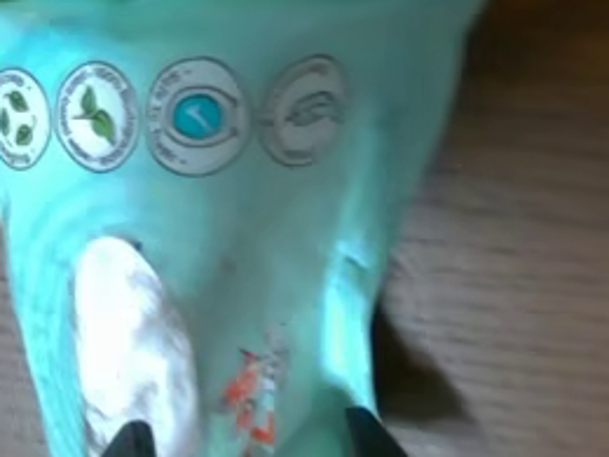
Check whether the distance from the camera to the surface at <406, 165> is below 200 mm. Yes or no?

yes

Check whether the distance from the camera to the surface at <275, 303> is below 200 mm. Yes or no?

yes

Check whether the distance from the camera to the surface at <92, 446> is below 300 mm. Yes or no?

yes

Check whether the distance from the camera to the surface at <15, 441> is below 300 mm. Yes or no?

yes

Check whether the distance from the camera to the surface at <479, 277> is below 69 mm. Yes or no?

no

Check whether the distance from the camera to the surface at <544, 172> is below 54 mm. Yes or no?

no

